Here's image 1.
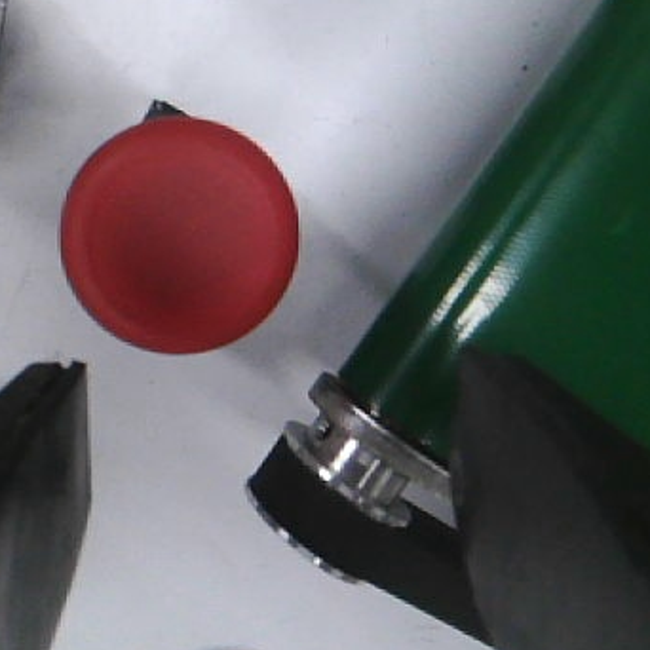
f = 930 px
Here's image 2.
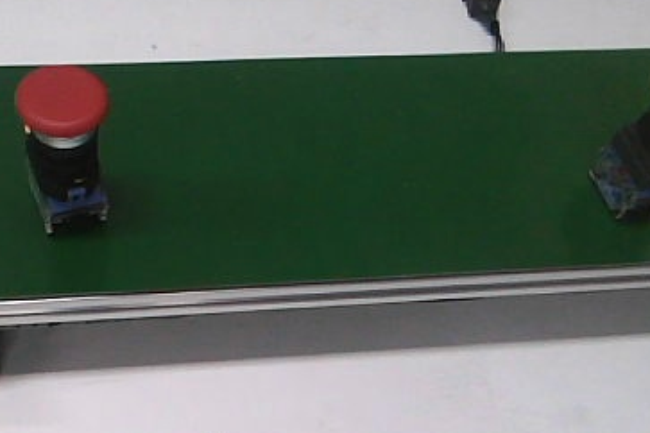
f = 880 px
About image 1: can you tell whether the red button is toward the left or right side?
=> left
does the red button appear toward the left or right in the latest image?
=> left
